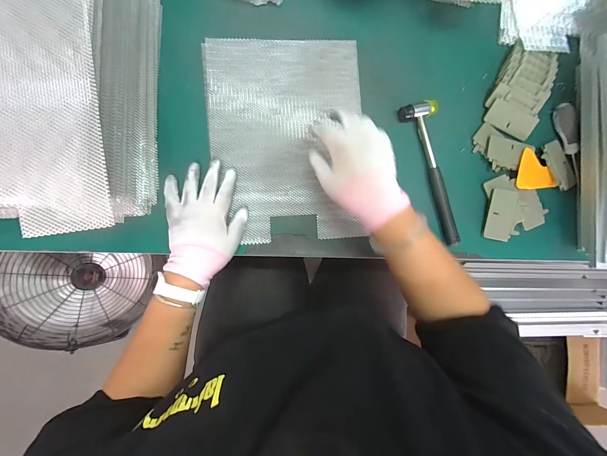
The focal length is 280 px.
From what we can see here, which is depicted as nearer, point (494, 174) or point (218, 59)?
point (218, 59)

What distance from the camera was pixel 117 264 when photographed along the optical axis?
859 millimetres

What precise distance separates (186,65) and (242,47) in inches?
3.64

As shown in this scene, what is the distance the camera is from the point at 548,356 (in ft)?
3.032

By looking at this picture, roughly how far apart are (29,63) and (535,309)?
1.145m

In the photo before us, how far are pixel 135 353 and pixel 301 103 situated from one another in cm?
43.2

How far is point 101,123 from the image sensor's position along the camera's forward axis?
0.291 meters

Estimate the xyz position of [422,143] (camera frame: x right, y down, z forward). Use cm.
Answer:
(19.9, -14.1, 46.9)

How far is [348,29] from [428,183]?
295 millimetres

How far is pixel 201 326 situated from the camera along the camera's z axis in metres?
0.605

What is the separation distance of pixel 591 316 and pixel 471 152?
0.579m

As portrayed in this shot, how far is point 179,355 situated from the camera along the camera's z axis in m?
0.380

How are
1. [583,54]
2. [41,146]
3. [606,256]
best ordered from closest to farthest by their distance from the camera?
1. [41,146]
2. [606,256]
3. [583,54]

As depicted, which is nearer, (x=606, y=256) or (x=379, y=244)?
(x=379, y=244)

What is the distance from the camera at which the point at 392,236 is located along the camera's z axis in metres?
0.346

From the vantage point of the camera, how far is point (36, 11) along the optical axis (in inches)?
11.33

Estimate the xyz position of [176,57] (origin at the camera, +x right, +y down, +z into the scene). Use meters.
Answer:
(-0.196, -0.263, 0.433)

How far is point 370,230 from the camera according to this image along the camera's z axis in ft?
1.165

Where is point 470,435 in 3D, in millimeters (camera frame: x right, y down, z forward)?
(128, 159, 216)

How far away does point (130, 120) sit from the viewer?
1.221 ft

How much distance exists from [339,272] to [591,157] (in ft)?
1.646

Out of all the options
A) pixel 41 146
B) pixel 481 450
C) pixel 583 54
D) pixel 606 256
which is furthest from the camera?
pixel 583 54
